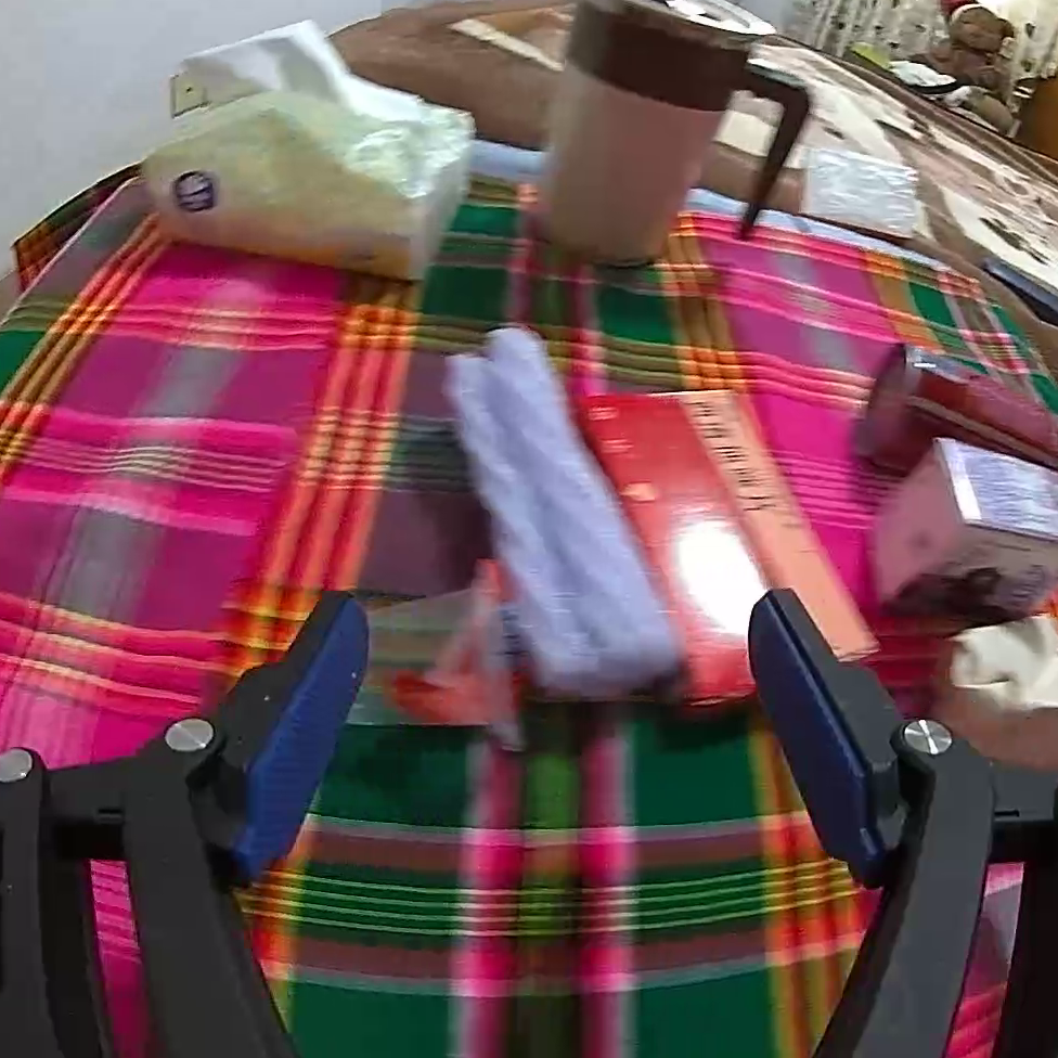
Sliding a ruler held flat across the picture from its top edge downward, which of the foam sleeve near 553,515 or the crumpled red wrapper near 455,676 does the ruler reach first?
=> the foam sleeve
If you crop this photo from the top edge downward, is the foam sleeve near 553,515 the last of the two to be cut away, compared with the crumpled red wrapper near 455,676?
=> no
